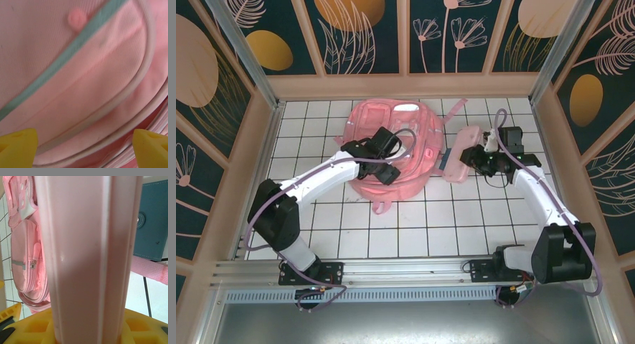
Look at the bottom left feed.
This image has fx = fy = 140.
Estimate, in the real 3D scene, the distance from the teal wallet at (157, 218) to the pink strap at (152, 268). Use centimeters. around 7.4cm
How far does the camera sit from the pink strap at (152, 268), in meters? around 0.208m
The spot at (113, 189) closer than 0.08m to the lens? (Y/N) Y
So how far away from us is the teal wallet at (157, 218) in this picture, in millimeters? around 189mm
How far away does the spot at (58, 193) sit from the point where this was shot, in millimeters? around 41mm
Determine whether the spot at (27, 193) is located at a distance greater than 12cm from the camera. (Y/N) Y
